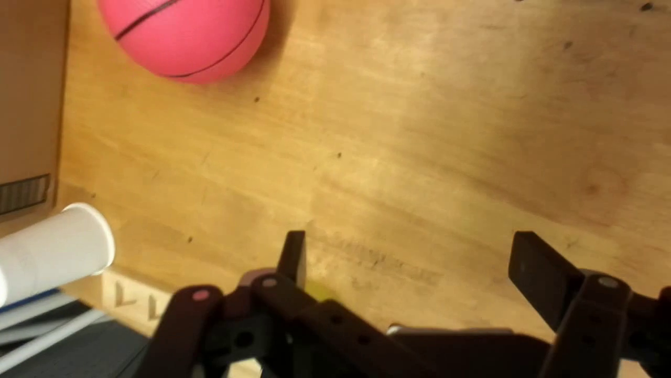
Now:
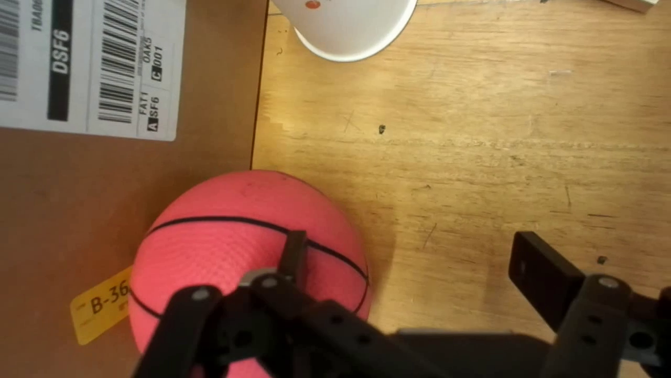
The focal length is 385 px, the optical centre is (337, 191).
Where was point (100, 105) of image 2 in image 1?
out of view
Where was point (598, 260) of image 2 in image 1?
[254, 100]
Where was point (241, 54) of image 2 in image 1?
out of view
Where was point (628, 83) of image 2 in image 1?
out of view
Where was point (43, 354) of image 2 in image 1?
out of view
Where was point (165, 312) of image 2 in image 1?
on the gripper
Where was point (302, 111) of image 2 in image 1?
out of view
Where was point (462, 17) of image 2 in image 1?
out of view
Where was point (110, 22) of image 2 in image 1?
out of view
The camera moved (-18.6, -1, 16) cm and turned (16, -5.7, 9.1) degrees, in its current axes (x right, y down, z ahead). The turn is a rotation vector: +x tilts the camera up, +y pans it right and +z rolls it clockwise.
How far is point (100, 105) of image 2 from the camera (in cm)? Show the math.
In image 1: out of view, so can't triangulate
Depth by eye ≈ 16.9 cm
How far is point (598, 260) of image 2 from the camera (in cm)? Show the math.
In image 1: (254, 100)
Lens distortion: small
Without the rotation = (254, 100) rotated by (-16, 5.7, -9.1) degrees = (290, 220)
Disparity in x = 290 - 598 = -308 px
Pixels from centre = 290 - 337 = -47 px
Depth = (focal length · move right - pixels from centre · move ahead) / disparity = (385 · (-18.6) - (-47) · 16) / (-308) = (-7161 - (-752)) / (-308) = -6409 / (-308) = 20.8 cm
